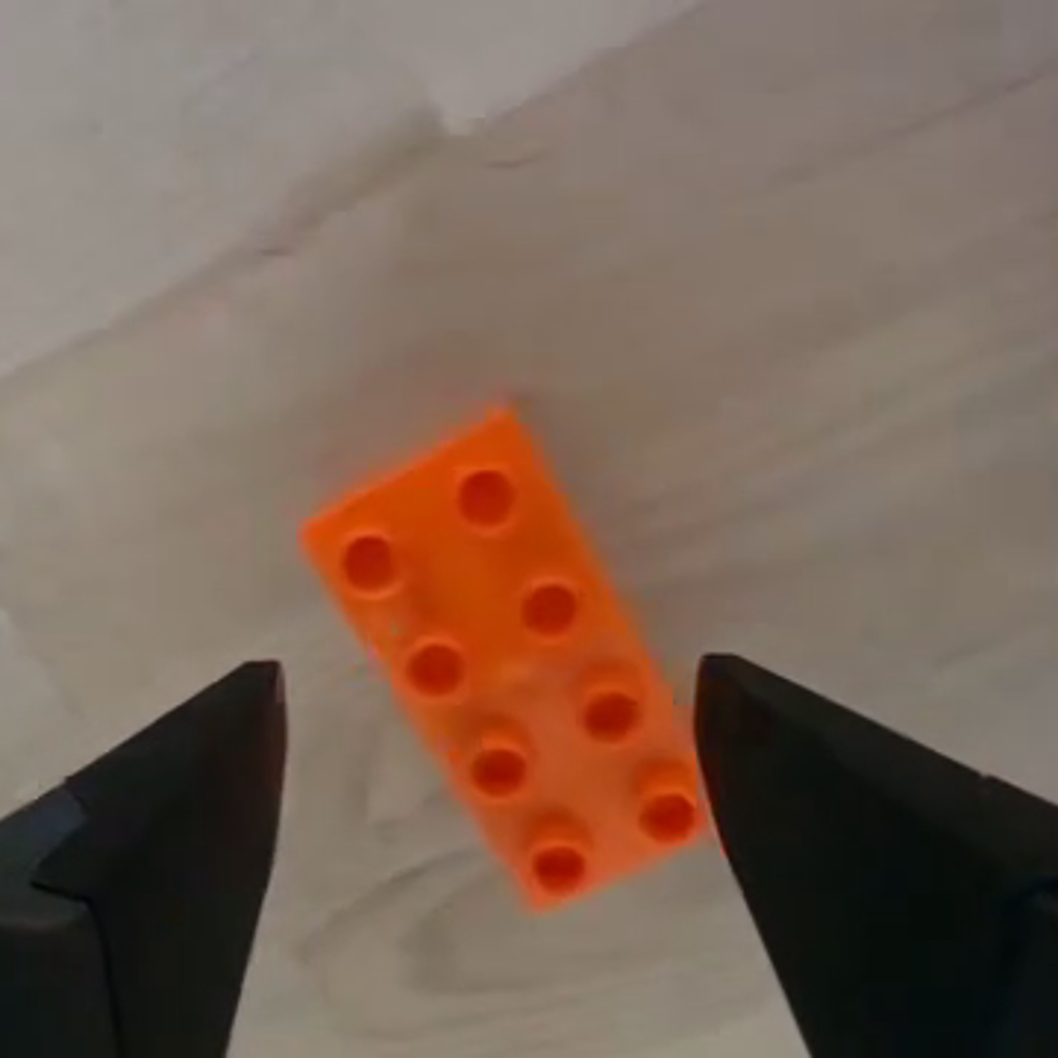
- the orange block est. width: 30 mm
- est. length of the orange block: 61 mm
